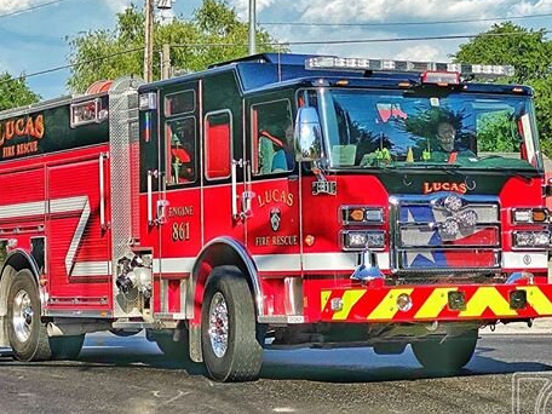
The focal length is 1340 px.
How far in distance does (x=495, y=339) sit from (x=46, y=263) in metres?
6.24

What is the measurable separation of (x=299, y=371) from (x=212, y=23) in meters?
66.7

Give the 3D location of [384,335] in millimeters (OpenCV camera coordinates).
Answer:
(984, 1170, 12141)

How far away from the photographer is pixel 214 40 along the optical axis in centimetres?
7267

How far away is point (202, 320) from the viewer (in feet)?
42.6

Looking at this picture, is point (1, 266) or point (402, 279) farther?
point (1, 266)

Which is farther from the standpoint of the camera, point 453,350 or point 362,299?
point 453,350

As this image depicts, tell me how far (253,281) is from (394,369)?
229 cm

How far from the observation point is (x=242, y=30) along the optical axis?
76.2m

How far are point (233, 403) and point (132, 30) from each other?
66.9 metres

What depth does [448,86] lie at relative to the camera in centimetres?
1236

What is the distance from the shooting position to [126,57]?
70800 millimetres

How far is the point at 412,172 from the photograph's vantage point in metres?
11.8

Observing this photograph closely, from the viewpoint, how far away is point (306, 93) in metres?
11.7

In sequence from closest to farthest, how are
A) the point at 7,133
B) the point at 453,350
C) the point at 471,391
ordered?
1. the point at 471,391
2. the point at 453,350
3. the point at 7,133

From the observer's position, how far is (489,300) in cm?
1174

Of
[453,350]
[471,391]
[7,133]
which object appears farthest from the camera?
[7,133]

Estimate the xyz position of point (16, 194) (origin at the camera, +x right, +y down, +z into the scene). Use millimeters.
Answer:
(-3211, -158, 16570)

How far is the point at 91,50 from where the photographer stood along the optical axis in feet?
232

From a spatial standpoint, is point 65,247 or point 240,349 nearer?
point 240,349

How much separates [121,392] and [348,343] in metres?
2.14

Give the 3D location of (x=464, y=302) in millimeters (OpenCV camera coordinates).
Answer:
(1635, 825, 11605)

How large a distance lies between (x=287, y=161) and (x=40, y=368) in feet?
15.9
